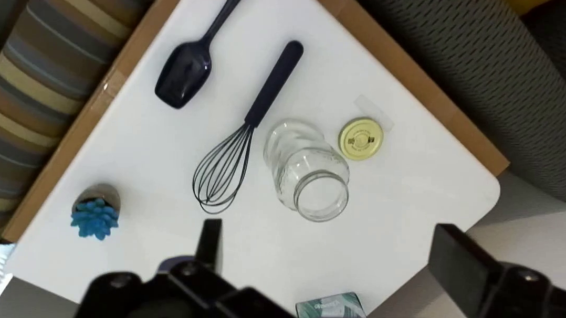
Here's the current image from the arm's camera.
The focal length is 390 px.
(1) what is distance of the whisk to the camera
Solution: 0.587m
(2) I need the width of the jar at <308, 167>.
Solution: 0.084m
(3) Which one is more in the foreground, the jar at <308, 167> or the yellow-green lid?
Solution: the jar
